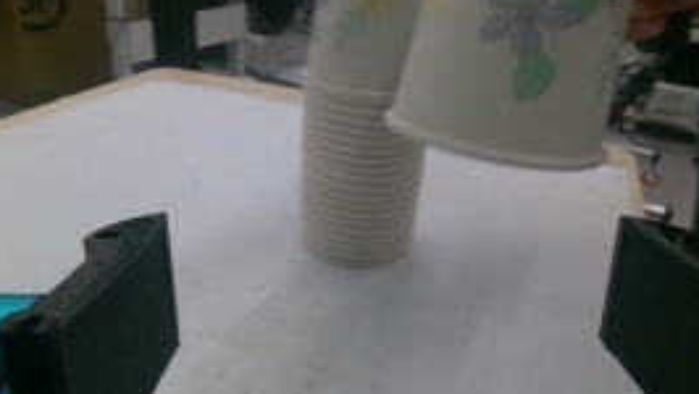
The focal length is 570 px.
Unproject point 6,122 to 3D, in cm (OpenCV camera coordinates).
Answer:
(-31.3, -6.8, 51.8)

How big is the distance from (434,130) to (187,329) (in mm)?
169

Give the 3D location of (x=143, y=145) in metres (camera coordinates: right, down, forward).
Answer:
(-0.173, -0.042, 0.479)

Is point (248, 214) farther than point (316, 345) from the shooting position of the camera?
Yes

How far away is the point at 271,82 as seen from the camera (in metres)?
2.077

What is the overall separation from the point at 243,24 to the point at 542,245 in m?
2.630

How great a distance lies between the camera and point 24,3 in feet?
7.330

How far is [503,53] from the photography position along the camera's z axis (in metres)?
0.158

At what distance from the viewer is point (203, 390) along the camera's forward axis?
9.41 inches

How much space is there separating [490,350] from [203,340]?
0.139 metres

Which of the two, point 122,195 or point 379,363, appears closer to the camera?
point 379,363

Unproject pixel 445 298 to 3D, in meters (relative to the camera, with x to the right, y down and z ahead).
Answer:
(0.053, 0.056, 0.314)

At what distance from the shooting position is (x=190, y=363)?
0.252 m

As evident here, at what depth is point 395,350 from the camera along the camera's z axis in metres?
0.271

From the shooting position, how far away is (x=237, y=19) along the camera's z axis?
2744 mm

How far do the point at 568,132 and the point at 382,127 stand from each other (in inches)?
5.76

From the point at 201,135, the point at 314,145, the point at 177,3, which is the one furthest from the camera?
the point at 177,3

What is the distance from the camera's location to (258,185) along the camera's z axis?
425 millimetres

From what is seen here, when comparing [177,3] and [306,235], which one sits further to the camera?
[177,3]

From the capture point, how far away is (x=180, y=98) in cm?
60.3

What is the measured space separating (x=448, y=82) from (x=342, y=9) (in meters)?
0.134

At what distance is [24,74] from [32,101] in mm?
110

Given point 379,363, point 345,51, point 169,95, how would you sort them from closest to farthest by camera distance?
1. point 379,363
2. point 345,51
3. point 169,95
